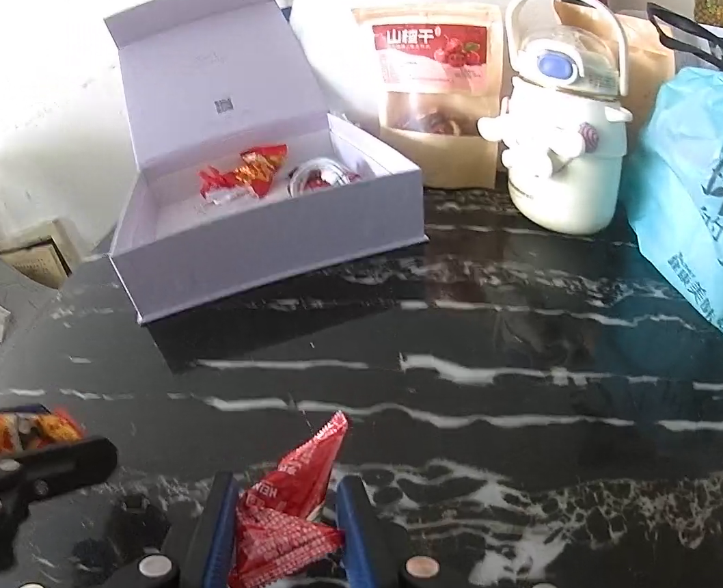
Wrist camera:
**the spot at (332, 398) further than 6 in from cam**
Yes

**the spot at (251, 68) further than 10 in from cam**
Yes

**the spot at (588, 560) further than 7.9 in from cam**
No

